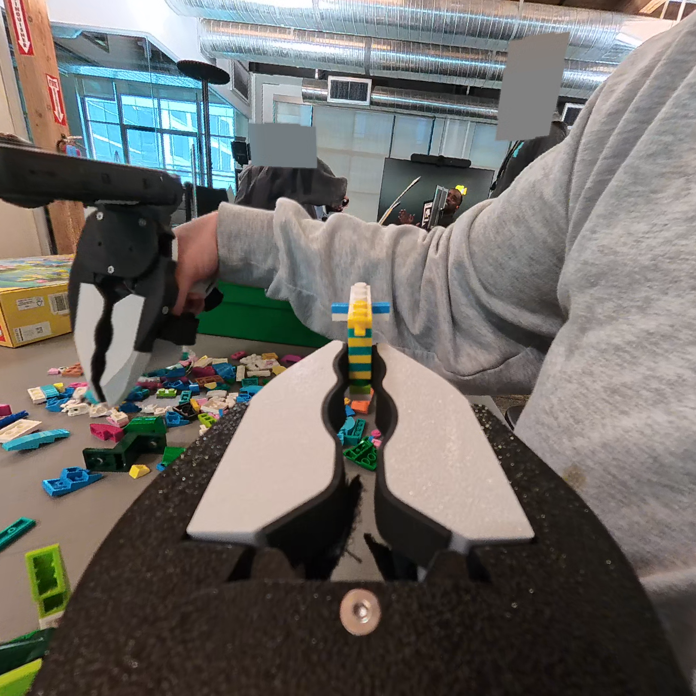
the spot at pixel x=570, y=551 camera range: 57 mm
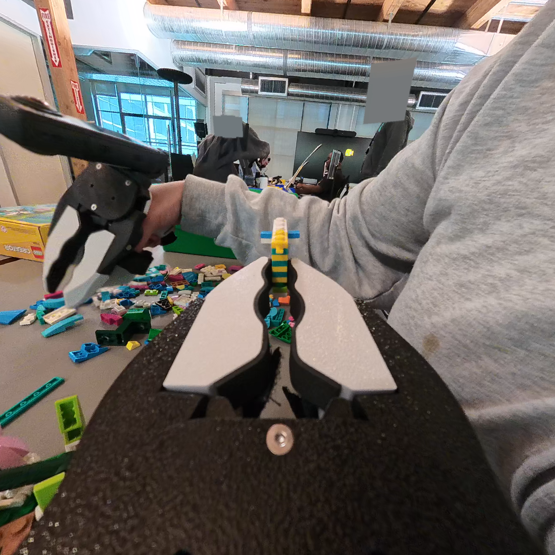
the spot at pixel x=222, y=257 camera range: 481 mm
